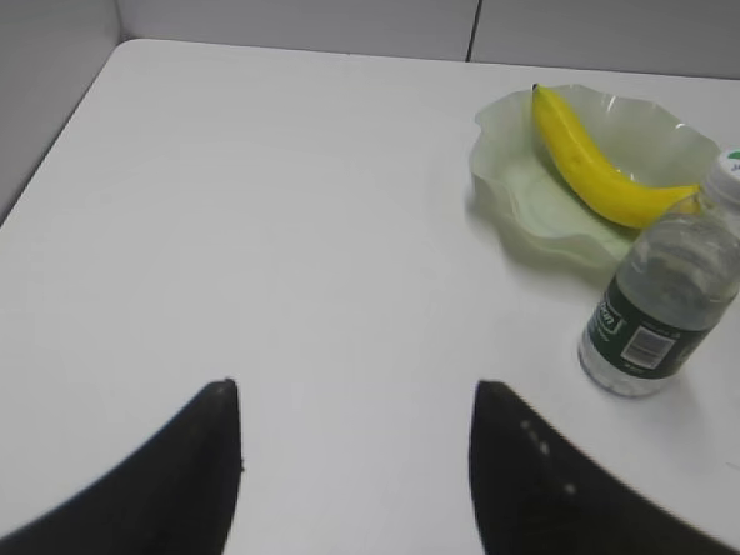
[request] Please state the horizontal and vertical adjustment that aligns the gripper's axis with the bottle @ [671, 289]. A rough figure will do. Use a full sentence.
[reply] The sideways and vertical offset from the gripper's axis to the bottle @ [671, 289] is 18cm to the right and 6cm down.
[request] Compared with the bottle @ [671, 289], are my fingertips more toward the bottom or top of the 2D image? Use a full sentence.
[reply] The fingertips are closer to the bottom edge than the bottle @ [671, 289].
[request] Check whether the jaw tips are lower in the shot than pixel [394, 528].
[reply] No.
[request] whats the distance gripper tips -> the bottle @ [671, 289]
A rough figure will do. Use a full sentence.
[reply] From the fingertips, the distance to the bottle @ [671, 289] comes to 29cm.
